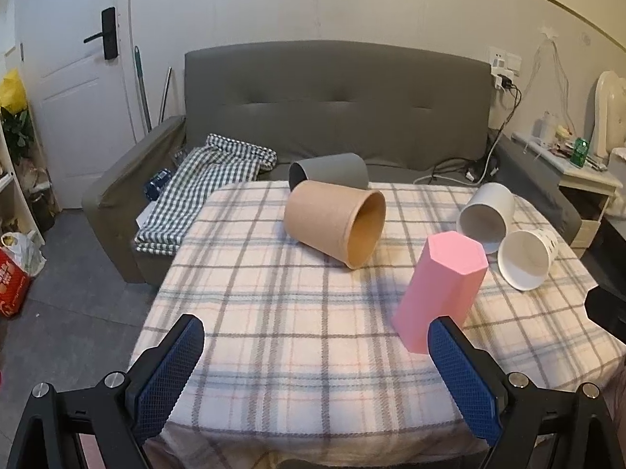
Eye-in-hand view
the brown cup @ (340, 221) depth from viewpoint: 28.3 cm
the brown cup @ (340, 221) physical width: 7.1 cm
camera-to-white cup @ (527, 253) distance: 29.1 cm
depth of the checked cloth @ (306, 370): 22.5 cm
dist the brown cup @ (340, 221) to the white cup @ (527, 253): 23.5 cm
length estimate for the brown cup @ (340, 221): 11.7 cm
